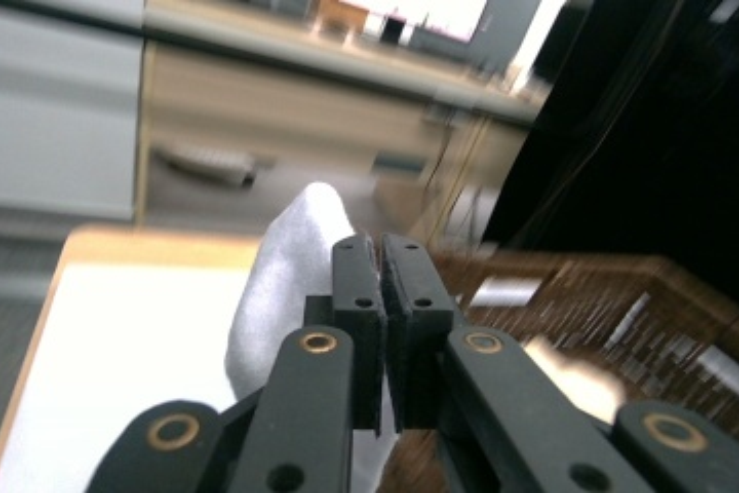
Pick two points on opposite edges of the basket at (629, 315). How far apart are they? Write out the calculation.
Actual span ≈ 13.1 cm
Edge pixels: (594, 364), (646, 257)
Span in pixels = sqrt((646 - 594)^2 + (364 - 257)^2) = 119 px
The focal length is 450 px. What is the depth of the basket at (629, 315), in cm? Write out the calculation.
Distance = focal length * actual span / span in pixels = 450 * 13.1 / 119 = 49.5 cm
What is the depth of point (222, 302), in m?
0.43
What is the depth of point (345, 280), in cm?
9.2
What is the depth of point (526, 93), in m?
1.74
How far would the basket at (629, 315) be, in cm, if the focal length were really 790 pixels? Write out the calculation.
Distance = focal length * actual span / span in pixels = 790 * 13.1 / 119 = 87.0 cm
